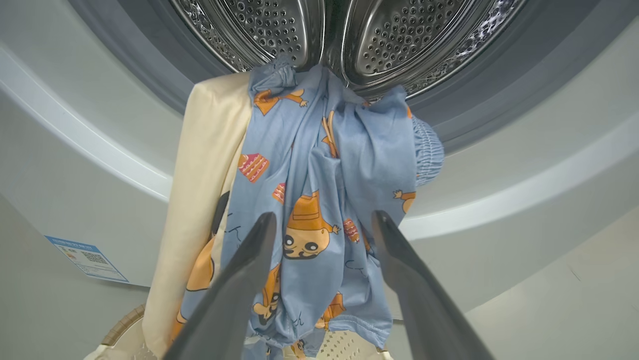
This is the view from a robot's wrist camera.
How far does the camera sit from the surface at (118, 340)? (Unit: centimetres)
20.8 centimetres
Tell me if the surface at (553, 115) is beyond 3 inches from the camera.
yes
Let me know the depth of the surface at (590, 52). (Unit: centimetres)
11.9 centimetres
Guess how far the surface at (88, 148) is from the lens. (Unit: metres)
0.167 metres
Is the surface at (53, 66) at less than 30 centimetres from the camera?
yes
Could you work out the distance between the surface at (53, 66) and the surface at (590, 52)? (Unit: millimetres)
293 millimetres
